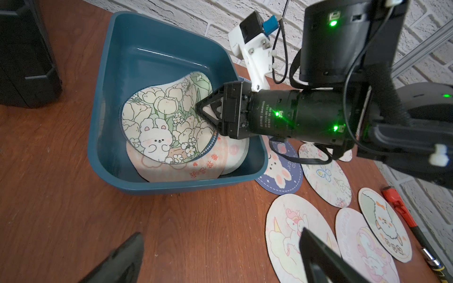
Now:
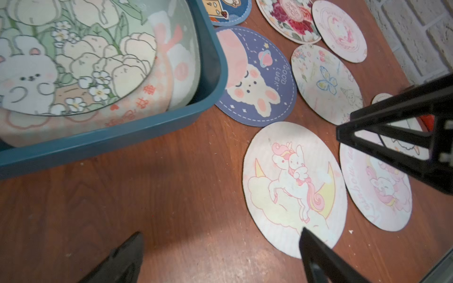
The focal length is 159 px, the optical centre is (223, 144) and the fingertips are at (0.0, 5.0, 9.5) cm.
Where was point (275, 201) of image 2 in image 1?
[287, 254]
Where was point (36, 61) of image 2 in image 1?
[163, 132]
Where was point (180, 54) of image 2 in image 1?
[234, 140]
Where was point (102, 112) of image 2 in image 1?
[188, 165]
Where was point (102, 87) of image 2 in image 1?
[191, 147]
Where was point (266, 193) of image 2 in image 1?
[282, 246]
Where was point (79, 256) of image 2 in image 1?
[162, 258]
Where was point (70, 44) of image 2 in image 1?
[180, 124]
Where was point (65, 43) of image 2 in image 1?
[178, 124]
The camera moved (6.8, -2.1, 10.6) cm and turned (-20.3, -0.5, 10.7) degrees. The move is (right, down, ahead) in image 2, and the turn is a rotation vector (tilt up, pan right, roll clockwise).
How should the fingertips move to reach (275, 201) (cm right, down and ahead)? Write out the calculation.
In image 1: (287, 254)
Lens distortion: small, but non-square pixels can throw off triangulation
Depth by eye ≈ 20.7 cm
Right of the camera ≈ 6.8 cm
Down from the camera ≈ 6.9 cm
From the fingertips = (right, down, depth) − fingertips = (6.8, 6.9, 20.7) − (0.0, 5.0, 9.5) = (6.8, 1.9, 11.2) cm
Between the fingers? no
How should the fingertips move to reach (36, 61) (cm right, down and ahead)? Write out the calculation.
In image 1: (163, 132)
Lens distortion: small
Without the rotation = (163, 132) rotated by (20.3, 0.5, -10.7) degrees = (153, 84)
Shift in x = 153 − 36 = 117 px
Pixels from centre = 153 − 223 = -70 px
Depth = (focal length × move right − pixels from centre × move ahead) ÷ shift = (159 × 6.8 − (-70) × 10.6) ÷ 117 = (1081.2 − (-742)) ÷ 117 = 1823.2 ÷ 117 = 15.6 cm
Right of the camera ≈ -18.4 cm
Down from the camera ≈ -7.7 cm
From the fingertips = (right, down, depth) − fingertips = (-18.4, -7.7, 15.6) − (0.0, 5.0, 9.5) = (-18.4, -12.7, 6.1) cm
Between the fingers? no
